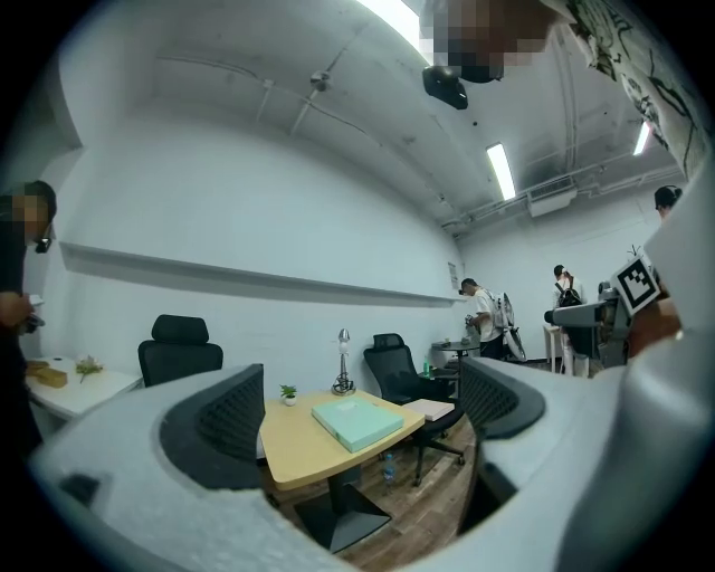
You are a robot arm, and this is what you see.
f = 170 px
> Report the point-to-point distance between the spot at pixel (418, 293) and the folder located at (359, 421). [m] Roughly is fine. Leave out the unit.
1.8
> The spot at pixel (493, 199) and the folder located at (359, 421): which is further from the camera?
spot at pixel (493, 199)
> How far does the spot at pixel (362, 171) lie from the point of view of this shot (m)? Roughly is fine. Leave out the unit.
2.0
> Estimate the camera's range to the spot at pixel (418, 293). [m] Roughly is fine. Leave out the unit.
2.1
